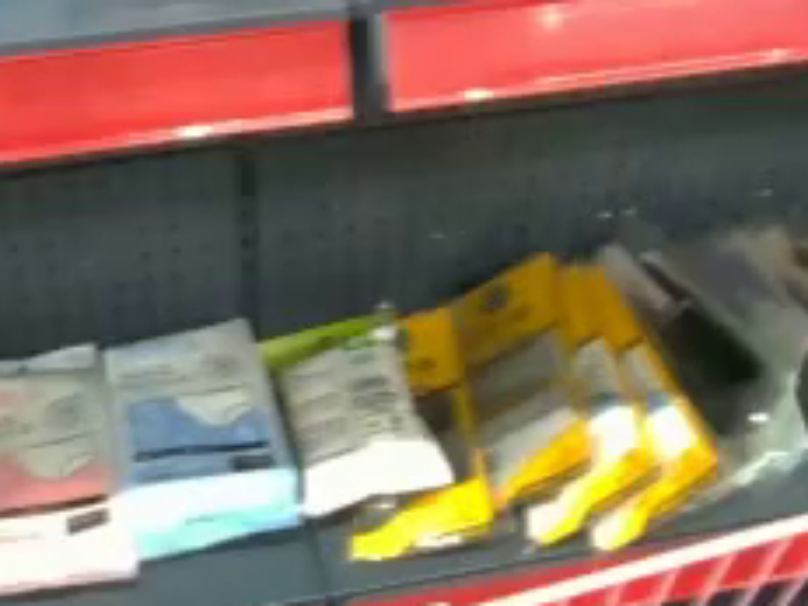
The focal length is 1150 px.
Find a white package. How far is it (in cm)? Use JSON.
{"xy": [376, 457], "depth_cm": 76.7}
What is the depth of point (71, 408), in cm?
82.2
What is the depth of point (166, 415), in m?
0.805
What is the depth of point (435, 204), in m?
0.883
